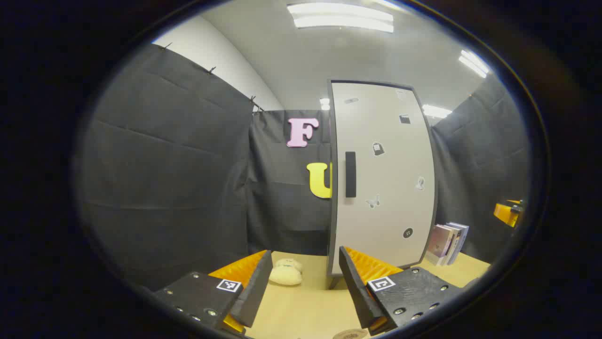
From the spot at pixel 235,244 to the cabinet door at pixel 383,179 it is 124.4cm.
Of the two, the cabinet door at pixel 383,179 and the spot at pixel 275,206, the farther is the spot at pixel 275,206.
The spot at pixel 214,115 is at a depth of 101.8cm.
The spot at pixel 310,150 is farther from the camera than the spot at pixel 334,215 by 85.9cm.
Between the spot at pixel 235,244 and the spot at pixel 281,78, the lens is nearest to the spot at pixel 235,244.
The camera sees the spot at pixel 250,250 at a depth of 113.6cm.
A straight line from the spot at pixel 334,215 to the spot at pixel 214,115 would be 121.6cm long.
